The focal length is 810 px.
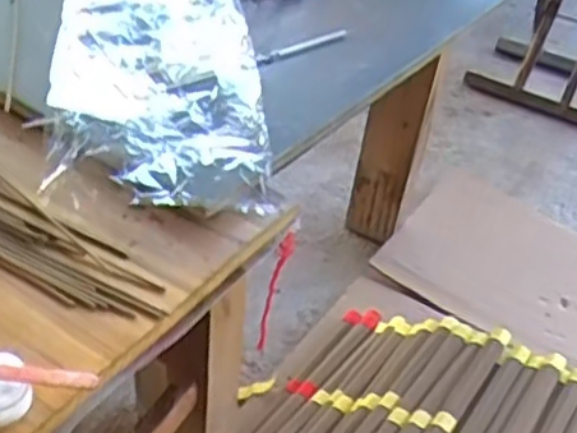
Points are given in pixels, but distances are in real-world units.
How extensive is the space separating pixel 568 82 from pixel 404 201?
689 millimetres

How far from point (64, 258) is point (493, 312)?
74.2 cm

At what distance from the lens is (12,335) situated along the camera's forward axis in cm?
48.8

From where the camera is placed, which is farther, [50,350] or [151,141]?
[151,141]

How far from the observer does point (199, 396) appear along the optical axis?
0.70 metres

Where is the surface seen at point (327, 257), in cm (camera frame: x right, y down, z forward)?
(5.8, 6.1, 120.9)

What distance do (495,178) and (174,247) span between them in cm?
95.4

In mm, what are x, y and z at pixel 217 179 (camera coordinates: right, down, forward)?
(-53, -28, 602)

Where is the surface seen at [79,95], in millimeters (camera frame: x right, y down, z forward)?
(-166, -96, 637)

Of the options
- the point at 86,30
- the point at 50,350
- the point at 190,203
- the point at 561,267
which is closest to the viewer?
the point at 50,350

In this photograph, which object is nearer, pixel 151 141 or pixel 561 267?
pixel 151 141

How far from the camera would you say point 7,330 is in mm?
491

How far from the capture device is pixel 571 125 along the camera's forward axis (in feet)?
5.13

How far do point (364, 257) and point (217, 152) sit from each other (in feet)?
1.99

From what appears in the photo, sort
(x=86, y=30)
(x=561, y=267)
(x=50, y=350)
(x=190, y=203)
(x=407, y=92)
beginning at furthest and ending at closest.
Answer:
1. (x=561, y=267)
2. (x=407, y=92)
3. (x=86, y=30)
4. (x=190, y=203)
5. (x=50, y=350)

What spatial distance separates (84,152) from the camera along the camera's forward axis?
0.59 meters

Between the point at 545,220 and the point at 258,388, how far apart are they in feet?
1.96

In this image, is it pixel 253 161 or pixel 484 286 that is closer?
pixel 253 161

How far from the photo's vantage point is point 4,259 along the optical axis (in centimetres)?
53.3

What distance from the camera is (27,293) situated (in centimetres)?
51.5

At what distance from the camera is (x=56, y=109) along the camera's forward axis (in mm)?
608

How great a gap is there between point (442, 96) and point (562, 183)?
30.9 cm

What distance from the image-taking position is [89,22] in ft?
2.36
